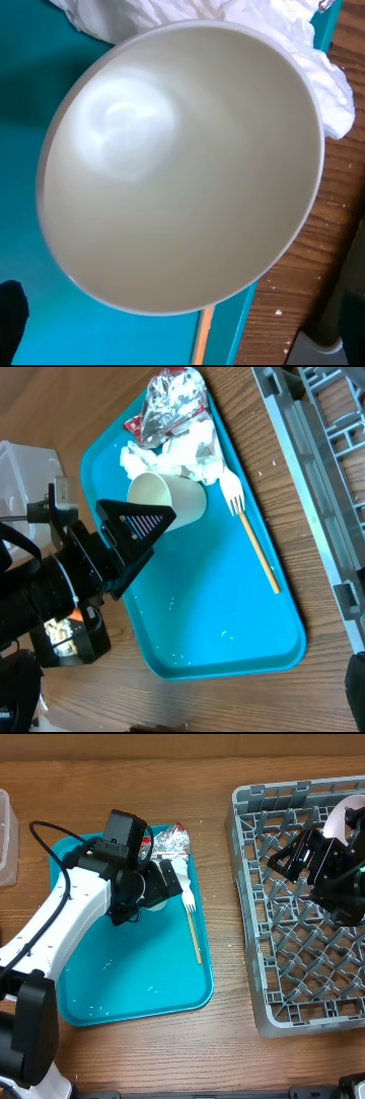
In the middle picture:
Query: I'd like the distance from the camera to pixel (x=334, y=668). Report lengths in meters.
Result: ~0.368 meters
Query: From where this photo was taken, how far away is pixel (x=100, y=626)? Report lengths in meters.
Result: ~0.654 meters
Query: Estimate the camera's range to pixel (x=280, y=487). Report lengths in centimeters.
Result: ~37.1 centimeters
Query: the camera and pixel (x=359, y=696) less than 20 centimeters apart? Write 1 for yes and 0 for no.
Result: 1
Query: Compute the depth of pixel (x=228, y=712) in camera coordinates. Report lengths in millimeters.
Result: ~485 millimeters
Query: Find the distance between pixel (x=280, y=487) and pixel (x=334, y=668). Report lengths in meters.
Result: ~0.216 meters
